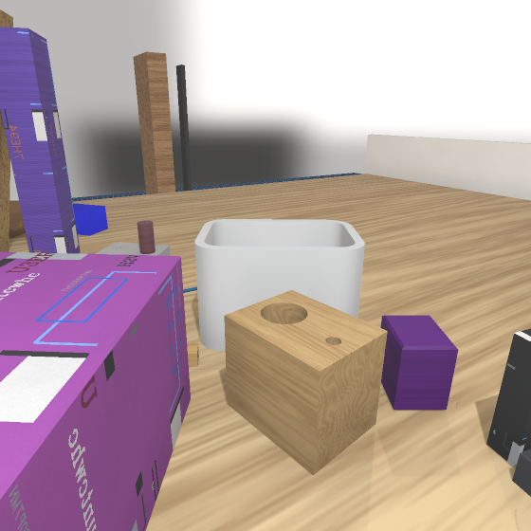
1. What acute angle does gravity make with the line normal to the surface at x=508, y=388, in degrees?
90
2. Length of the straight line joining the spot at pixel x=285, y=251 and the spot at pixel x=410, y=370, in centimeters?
10.1
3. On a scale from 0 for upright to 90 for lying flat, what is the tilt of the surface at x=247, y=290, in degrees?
0
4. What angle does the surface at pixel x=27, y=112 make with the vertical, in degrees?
0
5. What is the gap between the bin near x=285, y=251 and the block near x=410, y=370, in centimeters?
2.9
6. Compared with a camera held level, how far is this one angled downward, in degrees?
20
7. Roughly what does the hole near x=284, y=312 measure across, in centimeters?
2.5
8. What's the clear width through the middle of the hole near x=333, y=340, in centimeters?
0.7
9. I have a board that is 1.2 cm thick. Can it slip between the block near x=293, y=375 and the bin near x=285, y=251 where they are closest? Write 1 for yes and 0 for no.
1
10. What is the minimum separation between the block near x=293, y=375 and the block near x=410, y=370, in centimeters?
1.6
